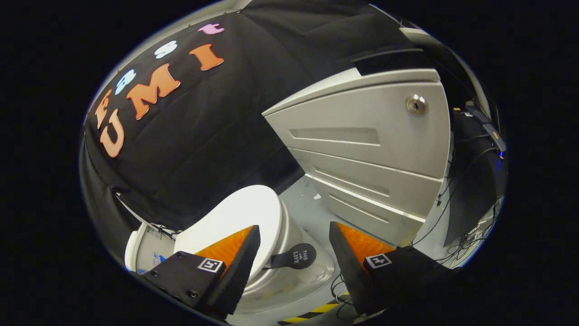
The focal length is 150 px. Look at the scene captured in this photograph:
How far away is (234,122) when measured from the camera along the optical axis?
2.761ft

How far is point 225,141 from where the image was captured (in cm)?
86.7

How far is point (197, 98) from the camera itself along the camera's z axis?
65.7 centimetres

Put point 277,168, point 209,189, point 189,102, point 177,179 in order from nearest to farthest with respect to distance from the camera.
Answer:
1. point 189,102
2. point 177,179
3. point 209,189
4. point 277,168

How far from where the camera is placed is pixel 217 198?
1.010m

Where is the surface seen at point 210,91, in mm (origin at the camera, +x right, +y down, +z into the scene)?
(-511, -545, 679)

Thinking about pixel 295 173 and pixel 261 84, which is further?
pixel 295 173

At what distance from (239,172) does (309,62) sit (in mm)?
1027

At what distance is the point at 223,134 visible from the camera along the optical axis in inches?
33.15

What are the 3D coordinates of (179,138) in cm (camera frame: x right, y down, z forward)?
(-70.8, -21.9, 70.3)

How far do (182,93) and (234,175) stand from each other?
75.4 centimetres

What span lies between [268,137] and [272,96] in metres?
0.327

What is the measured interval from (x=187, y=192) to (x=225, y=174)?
0.347 meters

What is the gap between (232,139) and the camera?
0.885 m

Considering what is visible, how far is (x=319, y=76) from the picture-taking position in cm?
82.6

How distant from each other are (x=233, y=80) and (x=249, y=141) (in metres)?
0.491

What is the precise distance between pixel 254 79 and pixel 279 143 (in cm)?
55.8

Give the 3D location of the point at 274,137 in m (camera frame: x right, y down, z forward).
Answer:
(-0.134, -0.255, 1.014)

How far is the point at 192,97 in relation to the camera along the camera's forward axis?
640 millimetres

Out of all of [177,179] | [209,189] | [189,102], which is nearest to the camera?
[189,102]

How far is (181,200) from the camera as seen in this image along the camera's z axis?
0.874 m

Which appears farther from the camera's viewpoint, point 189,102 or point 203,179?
point 203,179

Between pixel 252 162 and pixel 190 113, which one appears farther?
pixel 252 162
